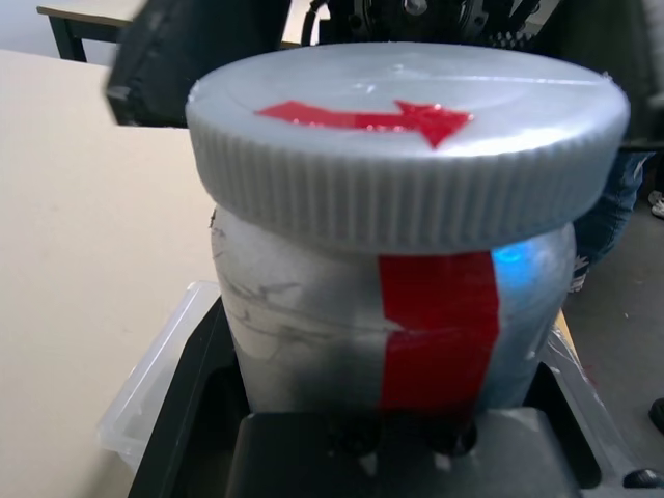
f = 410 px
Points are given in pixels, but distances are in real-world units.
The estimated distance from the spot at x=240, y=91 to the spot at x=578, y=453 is 80 millimeters.
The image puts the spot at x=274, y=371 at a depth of 69 millimeters.
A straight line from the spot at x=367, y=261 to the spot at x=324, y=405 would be 27 millimeters long.
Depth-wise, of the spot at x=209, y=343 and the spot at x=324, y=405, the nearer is the spot at x=324, y=405.
